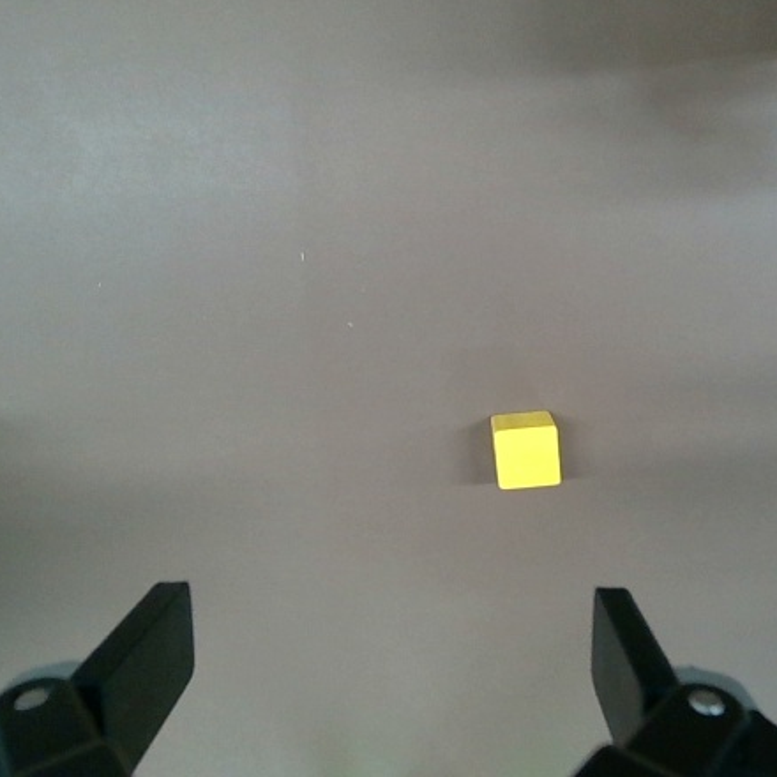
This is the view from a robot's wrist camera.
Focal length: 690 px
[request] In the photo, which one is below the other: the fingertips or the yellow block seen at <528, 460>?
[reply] The fingertips.
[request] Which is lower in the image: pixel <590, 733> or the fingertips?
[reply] Pixel <590, 733>.
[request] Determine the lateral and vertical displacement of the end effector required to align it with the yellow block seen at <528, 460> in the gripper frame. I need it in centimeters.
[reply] Right: 8.1 cm, down: 6.6 cm.
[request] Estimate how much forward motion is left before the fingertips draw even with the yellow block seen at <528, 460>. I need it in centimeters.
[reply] 37.0 cm.
